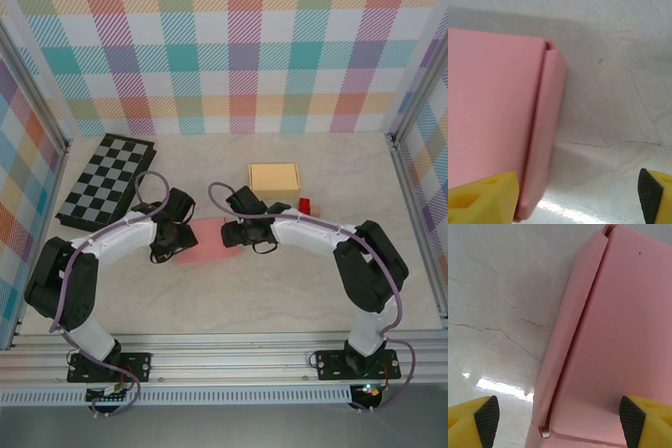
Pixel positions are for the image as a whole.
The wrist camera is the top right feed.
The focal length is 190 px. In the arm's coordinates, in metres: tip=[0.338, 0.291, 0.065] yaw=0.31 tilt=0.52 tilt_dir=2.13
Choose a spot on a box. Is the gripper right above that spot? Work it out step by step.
Box: at (478, 109)
Where the gripper would land: (588, 159)
Gap right in the picture ≈ -0.062 m
Gap up in the picture ≈ 0.037 m
Picture right, in the arm's axes = (cos(yaw), sin(yaw)) = (cos(0.31), sin(0.31)) = (0.952, 0.305)
Picture up, in the arm's axes = (-sin(yaw), cos(yaw)) = (-0.305, 0.952)
Move = gap right * picture right + gap up * picture up = -0.062 * (0.952, 0.305) + 0.037 * (-0.305, 0.952) = (-0.070, 0.016) m
New position = tip + move = (0.338, 0.291) + (-0.070, 0.016) = (0.268, 0.307) m
Distance to move = sqrt((-0.070)^2 + 0.016^2) = 0.072 m
Lined up (within 0.02 m)? 0.072 >= 0.02, so no
